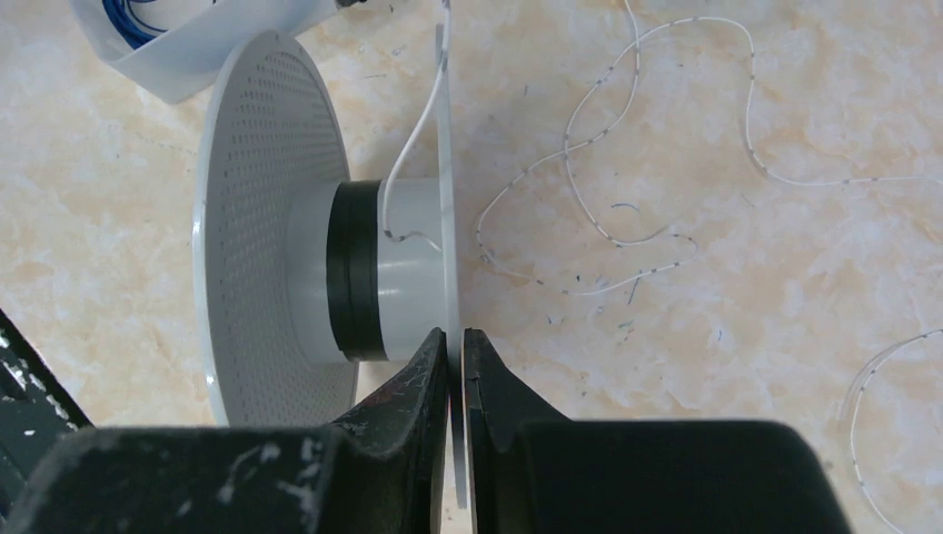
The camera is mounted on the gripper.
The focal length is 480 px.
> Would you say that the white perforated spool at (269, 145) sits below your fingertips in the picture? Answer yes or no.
no
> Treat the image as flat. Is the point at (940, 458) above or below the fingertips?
below
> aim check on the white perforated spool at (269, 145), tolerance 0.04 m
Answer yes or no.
no
